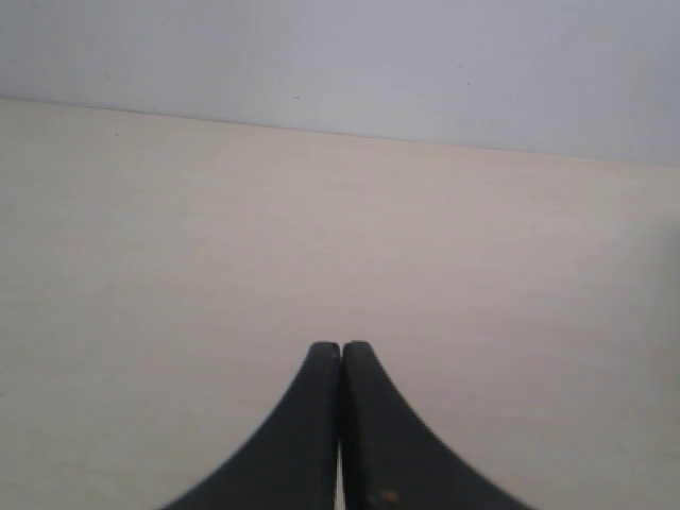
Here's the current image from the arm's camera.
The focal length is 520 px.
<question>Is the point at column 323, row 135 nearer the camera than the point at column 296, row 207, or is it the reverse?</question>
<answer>the point at column 296, row 207</answer>
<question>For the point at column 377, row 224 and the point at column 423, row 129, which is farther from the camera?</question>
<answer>the point at column 423, row 129</answer>
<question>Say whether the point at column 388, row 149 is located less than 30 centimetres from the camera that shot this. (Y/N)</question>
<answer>N</answer>
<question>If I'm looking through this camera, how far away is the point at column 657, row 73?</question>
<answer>58 centimetres</answer>
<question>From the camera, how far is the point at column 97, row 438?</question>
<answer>29 centimetres</answer>
